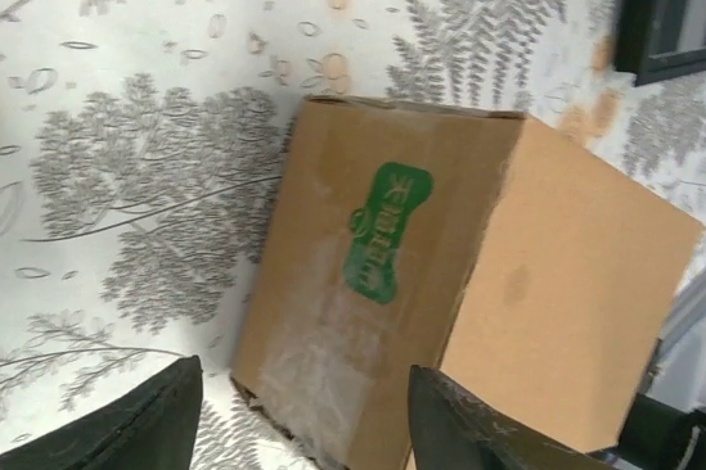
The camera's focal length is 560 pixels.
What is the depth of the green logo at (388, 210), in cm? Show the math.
True size ~ 4.2 cm
Edge pixels: (360, 293), (404, 165)
Size in pixels = sqrt((404 - 360)**2 + (293 - 165)**2) = 135 px
Depth = focal length * true size / size in pixels = 560 * 4.2 / 135 = 17.4 cm
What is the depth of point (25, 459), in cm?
8.1
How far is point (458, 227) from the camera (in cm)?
15.4
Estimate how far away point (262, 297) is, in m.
0.218
